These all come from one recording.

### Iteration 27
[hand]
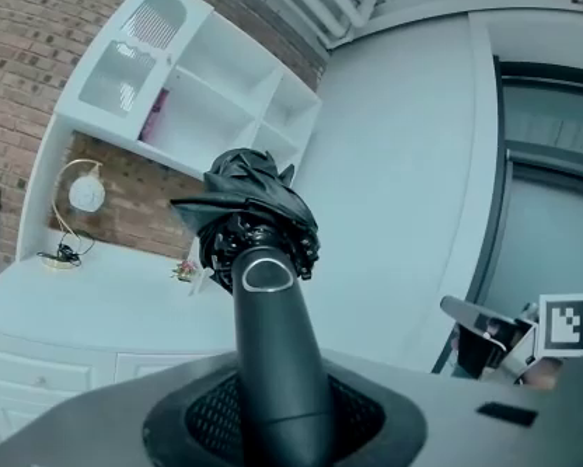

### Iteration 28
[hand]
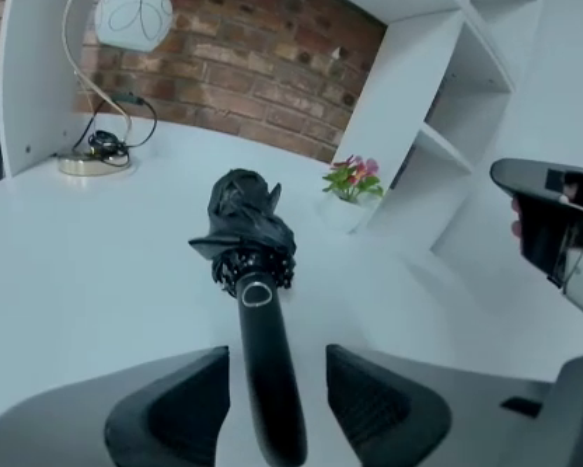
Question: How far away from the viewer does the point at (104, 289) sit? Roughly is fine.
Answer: 14 cm

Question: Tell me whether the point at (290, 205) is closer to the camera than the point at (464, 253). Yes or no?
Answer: Yes

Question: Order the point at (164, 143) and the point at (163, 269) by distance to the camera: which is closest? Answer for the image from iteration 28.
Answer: The point at (163, 269)

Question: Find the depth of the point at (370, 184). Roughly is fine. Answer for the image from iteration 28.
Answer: 39 cm

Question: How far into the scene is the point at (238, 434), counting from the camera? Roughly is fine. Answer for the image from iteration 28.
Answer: 10 cm

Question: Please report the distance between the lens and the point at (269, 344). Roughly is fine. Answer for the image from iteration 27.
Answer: 8 cm

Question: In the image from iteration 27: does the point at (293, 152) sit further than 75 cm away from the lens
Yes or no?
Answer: Yes

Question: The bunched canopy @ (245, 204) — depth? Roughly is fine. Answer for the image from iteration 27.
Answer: 12 cm

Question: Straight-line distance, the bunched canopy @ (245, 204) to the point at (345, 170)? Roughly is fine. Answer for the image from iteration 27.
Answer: 105 cm

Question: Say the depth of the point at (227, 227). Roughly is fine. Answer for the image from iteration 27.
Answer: 12 cm

